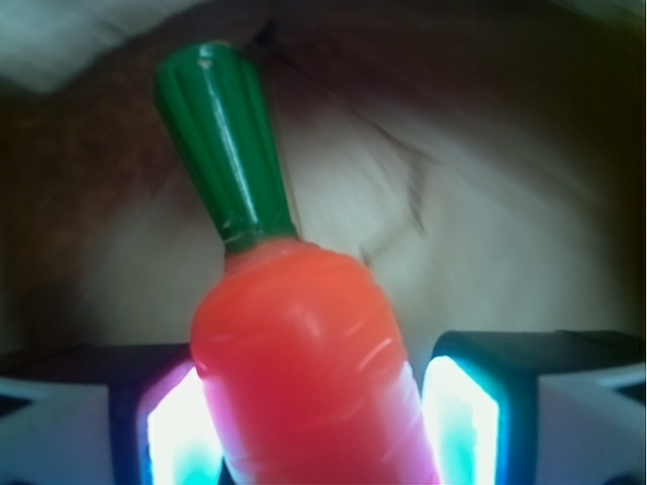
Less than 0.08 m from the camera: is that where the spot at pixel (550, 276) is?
no

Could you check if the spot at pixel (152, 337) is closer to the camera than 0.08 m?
no

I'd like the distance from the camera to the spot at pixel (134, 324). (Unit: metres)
0.143 m

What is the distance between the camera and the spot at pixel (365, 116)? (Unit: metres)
0.141 m

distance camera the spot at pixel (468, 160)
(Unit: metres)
0.139 m

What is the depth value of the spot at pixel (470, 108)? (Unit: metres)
0.140 m

